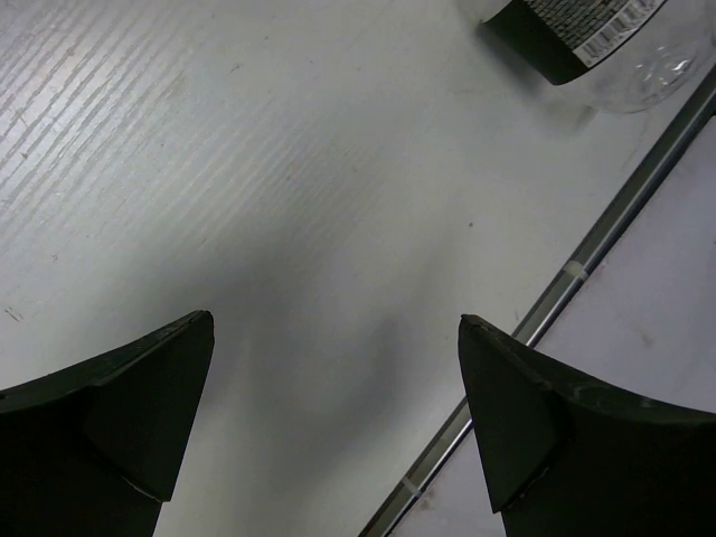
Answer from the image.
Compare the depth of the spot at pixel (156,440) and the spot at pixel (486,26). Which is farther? spot at pixel (486,26)
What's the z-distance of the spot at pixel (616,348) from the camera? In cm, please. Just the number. 28.0
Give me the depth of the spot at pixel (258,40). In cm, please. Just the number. 16.9
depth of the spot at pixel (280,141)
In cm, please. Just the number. 18.0
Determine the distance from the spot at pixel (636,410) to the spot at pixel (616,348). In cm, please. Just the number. 24.8
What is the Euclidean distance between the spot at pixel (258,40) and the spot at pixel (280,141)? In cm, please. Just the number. 3.8
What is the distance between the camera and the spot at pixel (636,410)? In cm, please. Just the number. 6.9
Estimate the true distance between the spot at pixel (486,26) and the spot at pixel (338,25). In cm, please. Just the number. 7.2
